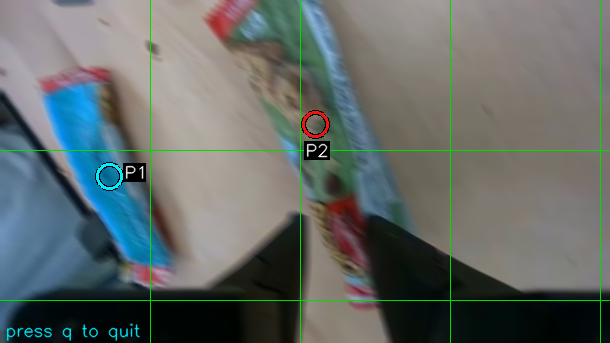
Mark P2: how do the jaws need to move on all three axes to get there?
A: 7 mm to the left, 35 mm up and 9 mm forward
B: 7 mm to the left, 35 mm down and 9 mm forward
A
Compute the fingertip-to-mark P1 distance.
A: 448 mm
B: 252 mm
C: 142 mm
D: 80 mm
C
